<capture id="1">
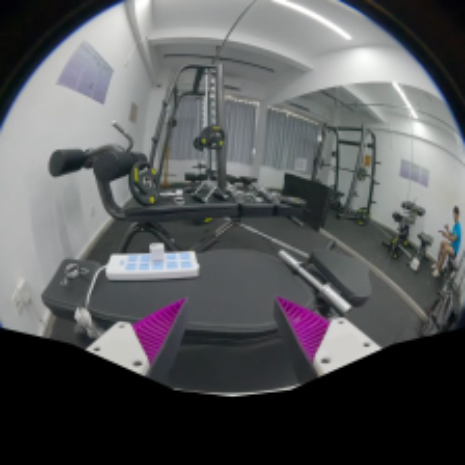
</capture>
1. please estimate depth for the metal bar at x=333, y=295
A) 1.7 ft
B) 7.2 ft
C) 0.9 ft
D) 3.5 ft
A
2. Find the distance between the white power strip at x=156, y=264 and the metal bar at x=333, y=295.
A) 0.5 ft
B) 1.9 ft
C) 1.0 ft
B
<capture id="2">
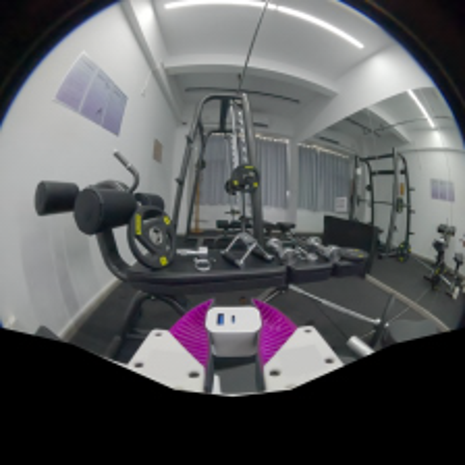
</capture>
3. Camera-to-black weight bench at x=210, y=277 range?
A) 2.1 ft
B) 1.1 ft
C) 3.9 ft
A
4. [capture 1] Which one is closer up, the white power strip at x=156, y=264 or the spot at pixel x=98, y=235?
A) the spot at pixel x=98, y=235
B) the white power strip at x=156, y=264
B
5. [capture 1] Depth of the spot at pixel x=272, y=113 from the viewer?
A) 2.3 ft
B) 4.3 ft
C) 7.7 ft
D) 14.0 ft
D
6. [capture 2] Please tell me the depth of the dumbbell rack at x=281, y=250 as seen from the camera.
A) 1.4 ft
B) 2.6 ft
B
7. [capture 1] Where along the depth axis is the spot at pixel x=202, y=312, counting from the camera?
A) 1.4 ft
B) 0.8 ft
A
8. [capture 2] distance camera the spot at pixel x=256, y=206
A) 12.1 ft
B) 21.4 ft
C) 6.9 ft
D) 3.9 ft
C
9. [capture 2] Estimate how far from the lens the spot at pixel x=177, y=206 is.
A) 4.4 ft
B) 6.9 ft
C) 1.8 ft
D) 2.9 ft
B
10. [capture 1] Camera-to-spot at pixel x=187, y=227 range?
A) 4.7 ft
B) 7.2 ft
B
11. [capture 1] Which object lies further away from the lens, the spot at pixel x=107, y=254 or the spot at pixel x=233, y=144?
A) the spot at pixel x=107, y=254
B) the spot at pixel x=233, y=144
B
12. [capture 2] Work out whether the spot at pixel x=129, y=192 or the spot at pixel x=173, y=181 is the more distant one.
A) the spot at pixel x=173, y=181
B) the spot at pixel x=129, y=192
A
